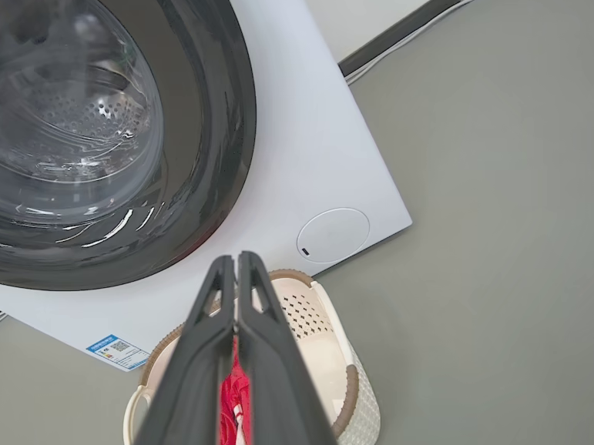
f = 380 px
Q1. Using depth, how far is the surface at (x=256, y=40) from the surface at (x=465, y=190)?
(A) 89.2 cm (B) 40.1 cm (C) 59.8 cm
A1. B

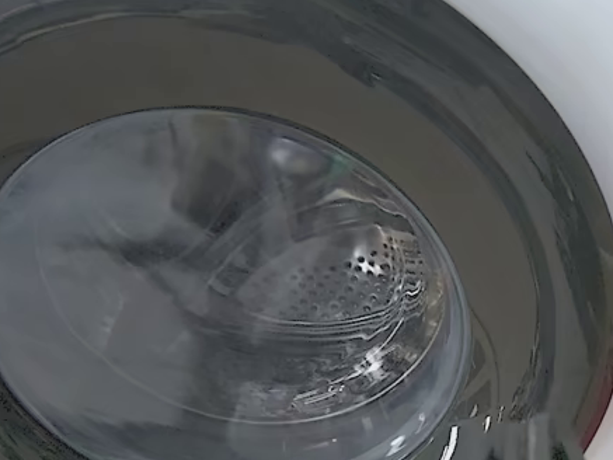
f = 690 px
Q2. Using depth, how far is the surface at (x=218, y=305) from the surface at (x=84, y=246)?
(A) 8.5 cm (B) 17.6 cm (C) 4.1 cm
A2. A

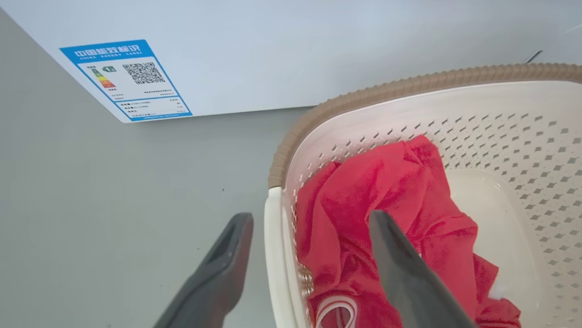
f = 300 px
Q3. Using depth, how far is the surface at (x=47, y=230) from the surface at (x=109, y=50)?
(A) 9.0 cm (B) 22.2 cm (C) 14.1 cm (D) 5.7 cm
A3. B

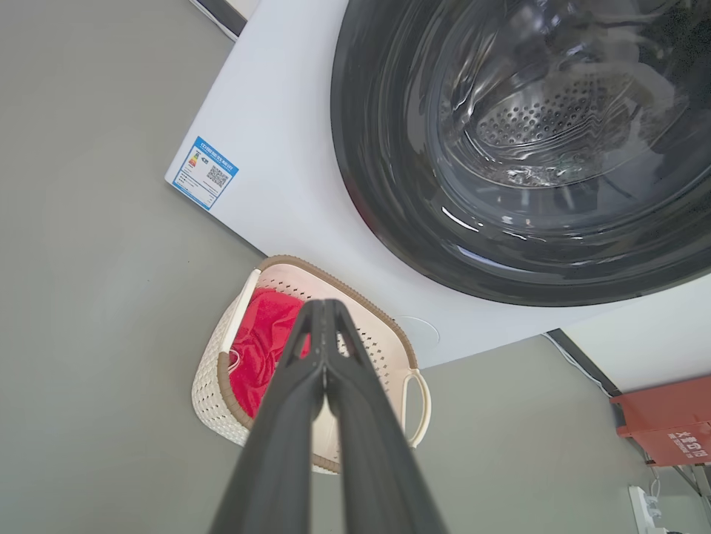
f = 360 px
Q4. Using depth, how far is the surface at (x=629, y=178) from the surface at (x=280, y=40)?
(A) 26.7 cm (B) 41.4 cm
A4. B

